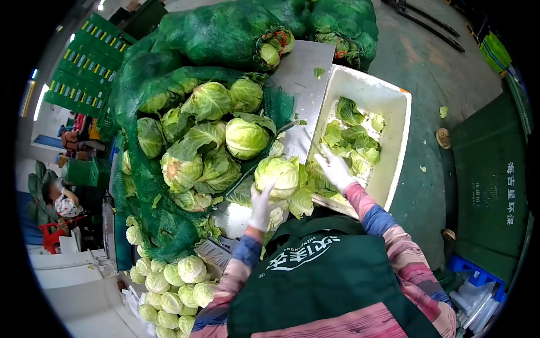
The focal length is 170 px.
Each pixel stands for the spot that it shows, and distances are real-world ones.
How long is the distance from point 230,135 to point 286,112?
0.778ft

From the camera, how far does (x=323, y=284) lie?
184 mm

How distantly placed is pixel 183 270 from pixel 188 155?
0.47m

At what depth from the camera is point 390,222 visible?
31.8cm

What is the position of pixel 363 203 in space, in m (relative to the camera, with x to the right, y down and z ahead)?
(0.209, 0.075, 0.378)

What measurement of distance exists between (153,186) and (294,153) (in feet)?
1.64

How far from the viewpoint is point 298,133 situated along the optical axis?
0.62 m

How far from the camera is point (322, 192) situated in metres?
0.94

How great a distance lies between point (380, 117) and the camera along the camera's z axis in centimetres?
90.5

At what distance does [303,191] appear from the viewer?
0.62 m

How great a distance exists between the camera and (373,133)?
0.95m

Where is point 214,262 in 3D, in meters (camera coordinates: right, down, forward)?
(-0.257, 0.371, 0.603)

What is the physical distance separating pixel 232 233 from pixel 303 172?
371 mm

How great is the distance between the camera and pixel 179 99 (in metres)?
0.52

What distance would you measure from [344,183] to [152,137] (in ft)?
1.96

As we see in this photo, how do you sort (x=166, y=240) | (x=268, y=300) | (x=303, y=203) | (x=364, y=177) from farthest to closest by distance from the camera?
1. (x=364, y=177)
2. (x=166, y=240)
3. (x=303, y=203)
4. (x=268, y=300)

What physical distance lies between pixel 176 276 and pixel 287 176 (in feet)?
2.14

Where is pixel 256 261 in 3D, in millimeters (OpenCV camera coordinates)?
(-53, 227, 394)

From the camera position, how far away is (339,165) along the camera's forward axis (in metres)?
0.46

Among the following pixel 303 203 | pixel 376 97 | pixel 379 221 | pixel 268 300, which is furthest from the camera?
pixel 376 97

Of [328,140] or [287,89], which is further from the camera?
[328,140]

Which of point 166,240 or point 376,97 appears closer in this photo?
point 166,240

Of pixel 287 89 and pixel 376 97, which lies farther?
pixel 376 97
